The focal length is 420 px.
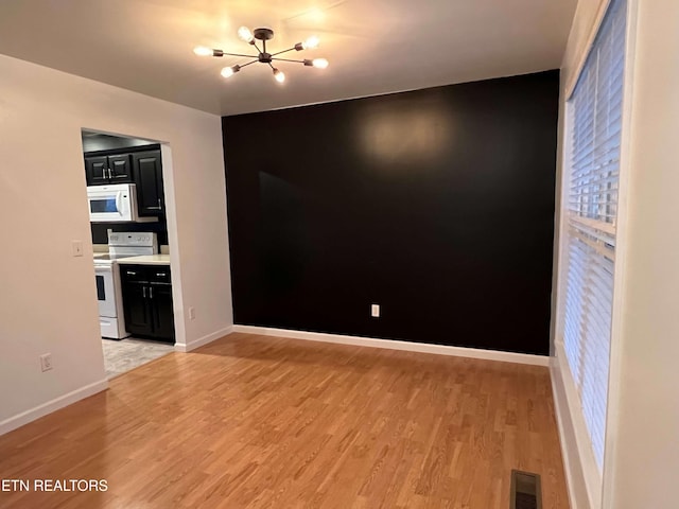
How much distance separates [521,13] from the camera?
2207 mm

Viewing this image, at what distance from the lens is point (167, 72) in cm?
300

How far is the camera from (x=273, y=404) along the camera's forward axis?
2936 millimetres

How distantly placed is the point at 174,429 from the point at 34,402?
40.3 inches

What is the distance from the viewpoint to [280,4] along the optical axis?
2.04 m

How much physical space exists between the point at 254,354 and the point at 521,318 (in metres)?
2.43

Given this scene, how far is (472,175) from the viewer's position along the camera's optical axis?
3.55m

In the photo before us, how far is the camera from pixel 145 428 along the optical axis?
8.66ft

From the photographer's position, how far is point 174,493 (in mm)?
2023

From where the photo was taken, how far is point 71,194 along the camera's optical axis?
3.01m

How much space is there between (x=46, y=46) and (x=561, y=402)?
3.68 m

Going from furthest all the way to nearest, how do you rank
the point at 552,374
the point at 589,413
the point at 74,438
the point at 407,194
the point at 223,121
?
the point at 223,121 > the point at 407,194 > the point at 552,374 > the point at 74,438 > the point at 589,413

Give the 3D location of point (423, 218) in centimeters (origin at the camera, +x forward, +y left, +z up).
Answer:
(376, -76, 32)

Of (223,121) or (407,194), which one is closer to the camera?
(407,194)

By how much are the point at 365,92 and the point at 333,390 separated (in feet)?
8.34

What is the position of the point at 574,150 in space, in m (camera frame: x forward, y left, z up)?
(2.50, -1.41, 0.63)

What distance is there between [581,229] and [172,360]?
348 cm

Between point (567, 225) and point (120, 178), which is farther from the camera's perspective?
point (120, 178)

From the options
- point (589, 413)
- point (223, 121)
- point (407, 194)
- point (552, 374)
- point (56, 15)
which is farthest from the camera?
point (223, 121)

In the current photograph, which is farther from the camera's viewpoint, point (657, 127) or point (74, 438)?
point (74, 438)

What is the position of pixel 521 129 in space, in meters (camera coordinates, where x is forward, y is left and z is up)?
(3.35, -1.47, 1.00)

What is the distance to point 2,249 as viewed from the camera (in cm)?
262

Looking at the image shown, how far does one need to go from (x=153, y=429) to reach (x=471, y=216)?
2.89m
